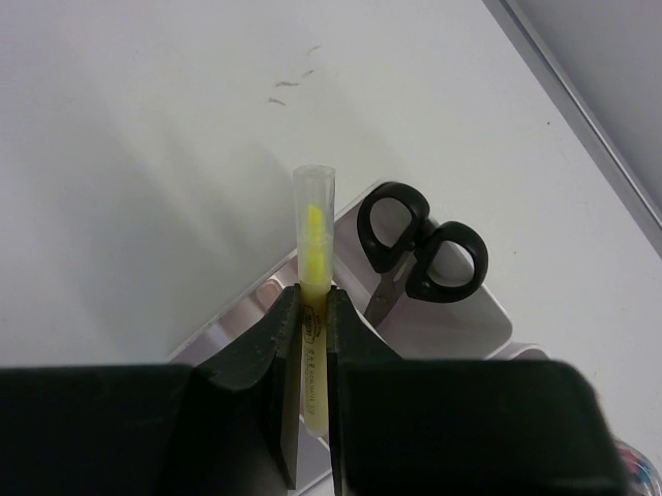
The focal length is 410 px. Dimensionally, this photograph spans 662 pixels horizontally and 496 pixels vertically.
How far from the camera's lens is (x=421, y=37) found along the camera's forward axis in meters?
0.352

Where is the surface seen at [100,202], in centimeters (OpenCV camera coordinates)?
(-15.4, -3.0, 26.4)

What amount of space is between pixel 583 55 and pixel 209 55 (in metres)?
0.360

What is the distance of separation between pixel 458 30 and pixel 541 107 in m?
0.107

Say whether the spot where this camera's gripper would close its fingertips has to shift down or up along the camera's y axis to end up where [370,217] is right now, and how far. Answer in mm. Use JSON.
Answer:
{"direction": "up", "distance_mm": 33}

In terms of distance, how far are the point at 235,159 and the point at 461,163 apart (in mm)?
189

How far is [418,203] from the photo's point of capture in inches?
6.68

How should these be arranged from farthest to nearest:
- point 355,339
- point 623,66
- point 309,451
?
point 623,66, point 309,451, point 355,339

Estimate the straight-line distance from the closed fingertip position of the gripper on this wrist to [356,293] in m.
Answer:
0.134

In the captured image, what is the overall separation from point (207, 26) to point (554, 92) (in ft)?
1.084

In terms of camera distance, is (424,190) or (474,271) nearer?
(474,271)

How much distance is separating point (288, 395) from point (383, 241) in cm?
11.6

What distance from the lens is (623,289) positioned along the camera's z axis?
1.248ft

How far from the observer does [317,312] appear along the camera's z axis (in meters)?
0.141

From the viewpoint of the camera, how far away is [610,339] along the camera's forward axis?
1.211 ft

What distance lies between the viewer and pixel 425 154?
1.110 feet

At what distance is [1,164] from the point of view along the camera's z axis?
0.822 ft

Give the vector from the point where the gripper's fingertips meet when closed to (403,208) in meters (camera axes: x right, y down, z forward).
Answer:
(0.036, -0.036, 0.026)

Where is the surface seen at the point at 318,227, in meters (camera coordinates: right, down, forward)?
(-0.006, -0.007, 0.137)

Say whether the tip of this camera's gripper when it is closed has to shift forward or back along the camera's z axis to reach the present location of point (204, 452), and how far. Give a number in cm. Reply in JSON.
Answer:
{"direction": "back", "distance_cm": 10.1}

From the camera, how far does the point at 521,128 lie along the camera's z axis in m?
0.370

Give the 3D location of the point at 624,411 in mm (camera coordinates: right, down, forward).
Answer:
(261, 148, 362)

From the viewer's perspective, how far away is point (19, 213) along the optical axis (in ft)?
0.820

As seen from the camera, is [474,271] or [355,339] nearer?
[355,339]

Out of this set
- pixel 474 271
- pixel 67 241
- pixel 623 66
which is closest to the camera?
pixel 474 271

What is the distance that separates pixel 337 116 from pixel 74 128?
184 mm
